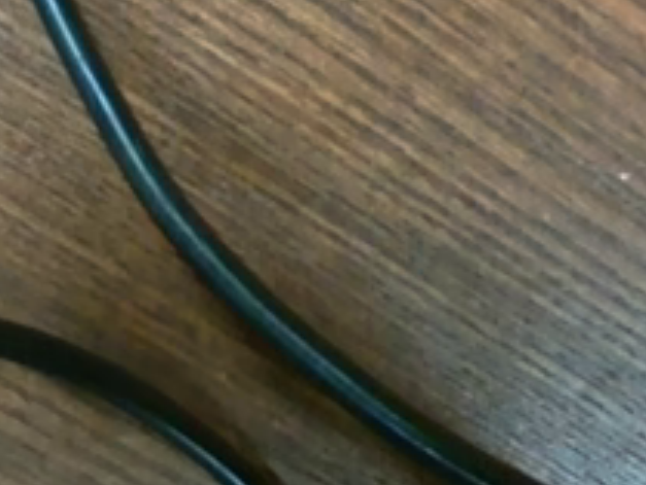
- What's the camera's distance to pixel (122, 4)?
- ~9.4 cm.
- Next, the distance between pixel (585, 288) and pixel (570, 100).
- ~2.0 cm.
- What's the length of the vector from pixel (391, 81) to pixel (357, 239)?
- ~1.6 cm.
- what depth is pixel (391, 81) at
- ~10.4 cm.
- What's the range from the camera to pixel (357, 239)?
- ~10.5 cm.
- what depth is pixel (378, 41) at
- ~10.3 cm.
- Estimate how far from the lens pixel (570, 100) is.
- ~11.0 cm.
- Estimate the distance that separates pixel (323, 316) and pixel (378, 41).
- ~2.8 cm.
